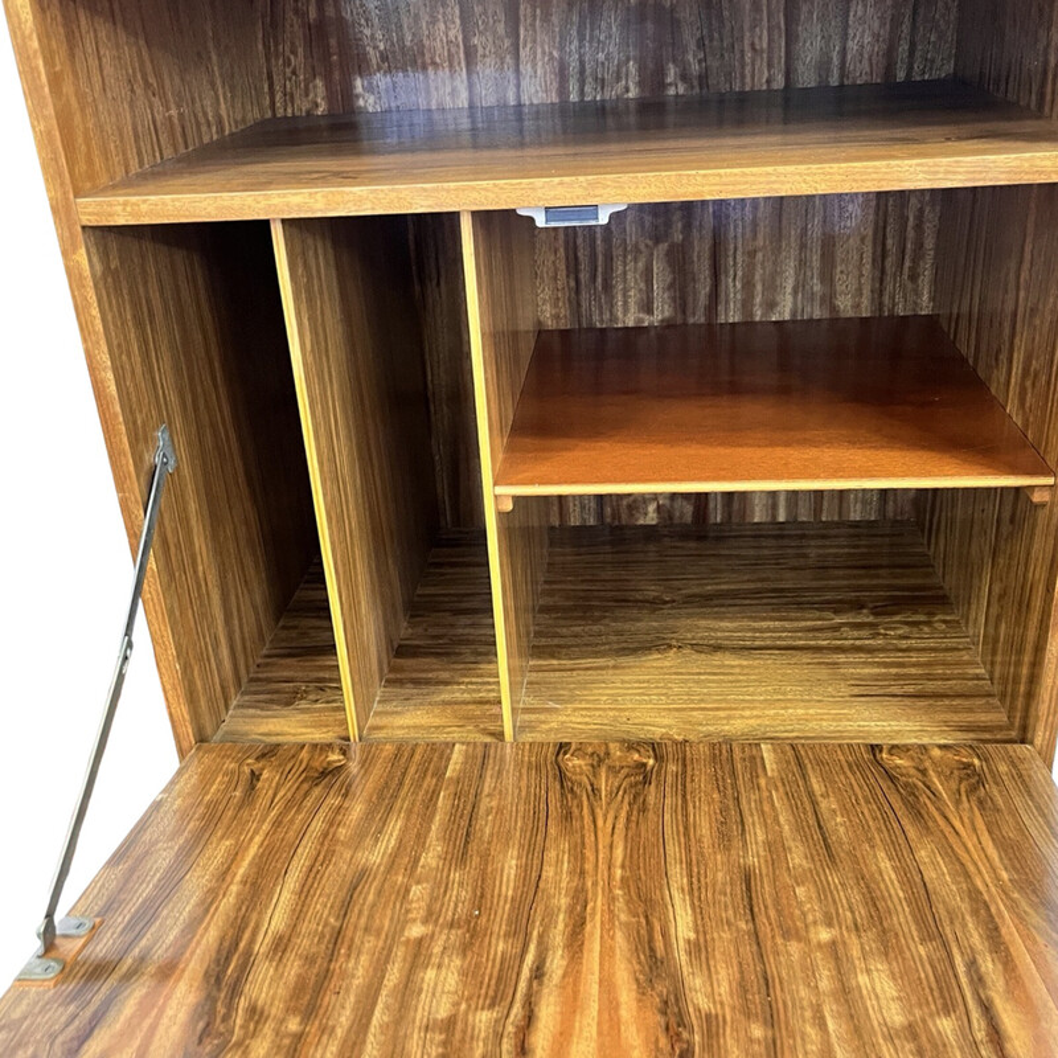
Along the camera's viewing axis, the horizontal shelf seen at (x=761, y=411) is 1.39 m out.
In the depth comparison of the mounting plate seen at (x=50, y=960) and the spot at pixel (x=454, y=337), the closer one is the mounting plate seen at (x=50, y=960).
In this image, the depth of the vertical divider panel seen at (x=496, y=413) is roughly 1.30 m.
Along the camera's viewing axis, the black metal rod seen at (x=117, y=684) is 1.22 m out.
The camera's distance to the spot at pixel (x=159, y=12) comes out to 1.34 m.
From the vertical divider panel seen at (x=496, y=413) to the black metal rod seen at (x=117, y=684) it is 0.33 m.
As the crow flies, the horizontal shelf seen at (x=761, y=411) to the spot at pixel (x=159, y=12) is 0.55 m.
